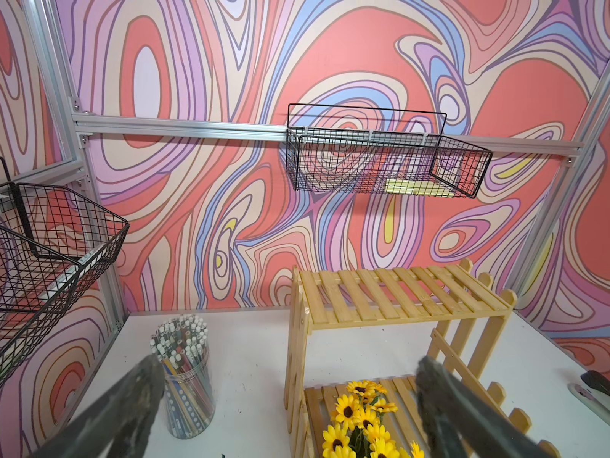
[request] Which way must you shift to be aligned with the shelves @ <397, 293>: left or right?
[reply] Right, that's it.
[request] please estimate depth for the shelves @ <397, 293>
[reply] Roughly 35.4 centimetres from the viewpoint.
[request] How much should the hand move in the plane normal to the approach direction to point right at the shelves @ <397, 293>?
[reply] Shift 15.6 centimetres right and 15.1 centimetres down.
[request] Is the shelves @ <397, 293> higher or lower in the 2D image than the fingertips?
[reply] The shelves @ <397, 293> is higher in the 2D image.
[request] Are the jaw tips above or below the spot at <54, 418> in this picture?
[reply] The jaw tips appear above the spot at <54, 418> in the picture.
